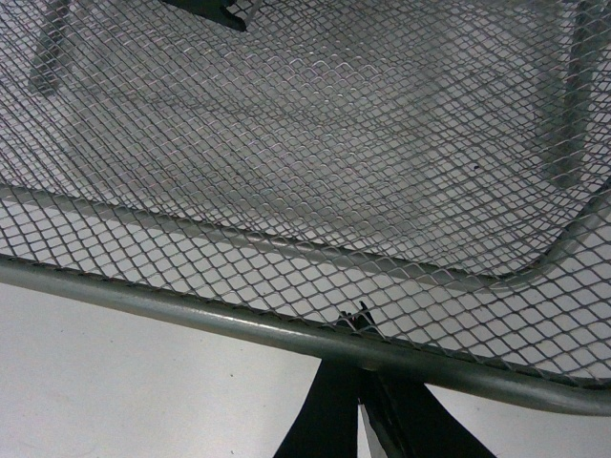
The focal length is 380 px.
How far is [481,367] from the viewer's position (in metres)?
0.07

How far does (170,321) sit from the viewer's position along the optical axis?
0.08m

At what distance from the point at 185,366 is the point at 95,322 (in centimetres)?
5.3

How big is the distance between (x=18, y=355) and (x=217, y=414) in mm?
109

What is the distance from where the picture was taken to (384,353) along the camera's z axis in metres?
0.07

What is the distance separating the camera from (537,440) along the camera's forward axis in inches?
6.24

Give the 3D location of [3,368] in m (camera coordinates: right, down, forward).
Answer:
(-0.154, 0.069, 0.192)

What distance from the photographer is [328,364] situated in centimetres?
7.6

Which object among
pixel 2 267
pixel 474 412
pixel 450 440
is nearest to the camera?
pixel 450 440

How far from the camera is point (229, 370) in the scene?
0.18 metres

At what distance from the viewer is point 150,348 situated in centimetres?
18.4

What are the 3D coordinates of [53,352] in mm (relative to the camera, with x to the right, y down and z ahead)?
(-127, 60, 190)

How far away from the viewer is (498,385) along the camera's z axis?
72 mm

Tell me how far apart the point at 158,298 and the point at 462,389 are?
0.210 ft

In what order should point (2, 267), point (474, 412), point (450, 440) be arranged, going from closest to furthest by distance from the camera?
point (450, 440), point (2, 267), point (474, 412)

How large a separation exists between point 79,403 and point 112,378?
2.0 centimetres

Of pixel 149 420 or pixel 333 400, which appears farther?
pixel 149 420

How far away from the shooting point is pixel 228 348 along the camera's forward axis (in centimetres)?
17.9

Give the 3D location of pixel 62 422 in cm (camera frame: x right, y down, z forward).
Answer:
(-11.9, 9.2, 18.4)

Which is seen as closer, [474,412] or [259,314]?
[259,314]

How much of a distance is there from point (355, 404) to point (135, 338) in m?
0.15

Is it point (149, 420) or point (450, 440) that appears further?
point (149, 420)
